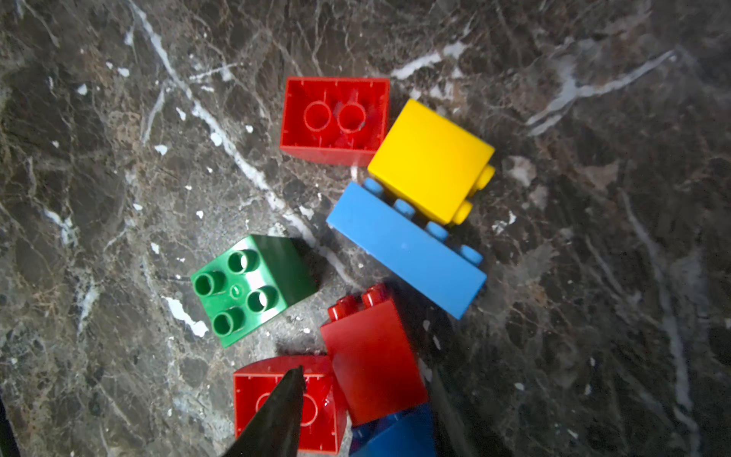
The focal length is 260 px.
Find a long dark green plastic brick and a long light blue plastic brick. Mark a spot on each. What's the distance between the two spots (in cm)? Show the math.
Long dark green plastic brick: at (255, 280), depth ~ 10.2 cm
Long light blue plastic brick: at (442, 273), depth ~ 9.8 cm
Gap in the image plane ~ 7.4 cm
Depth gap = 10.2 - 9.8 = 0.4 cm
Total distance = sqrt(gap in the image plane**2 + depth gap**2) = sqrt(7.4**2 + 0.4**2) = 7.4 cm
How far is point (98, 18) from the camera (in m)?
0.163
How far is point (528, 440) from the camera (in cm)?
12.1
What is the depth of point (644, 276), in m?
0.117
